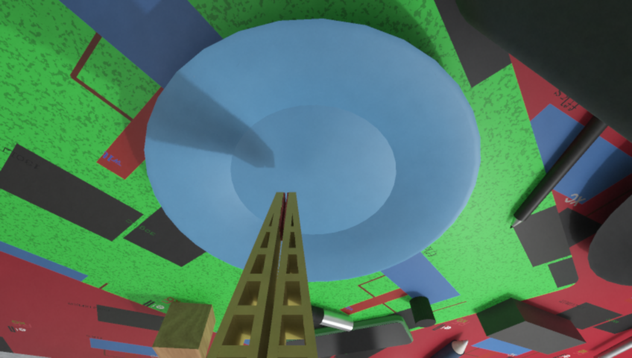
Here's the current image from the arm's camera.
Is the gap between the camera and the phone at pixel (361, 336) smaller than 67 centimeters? Yes
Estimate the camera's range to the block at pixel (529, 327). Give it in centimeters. 24.1 centimeters
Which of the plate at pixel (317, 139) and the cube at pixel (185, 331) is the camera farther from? The cube
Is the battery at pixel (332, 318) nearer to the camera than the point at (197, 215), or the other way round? The point at (197, 215)
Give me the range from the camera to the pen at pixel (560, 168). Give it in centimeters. 14.4 centimeters
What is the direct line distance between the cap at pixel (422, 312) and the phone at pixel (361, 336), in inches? 3.5 inches
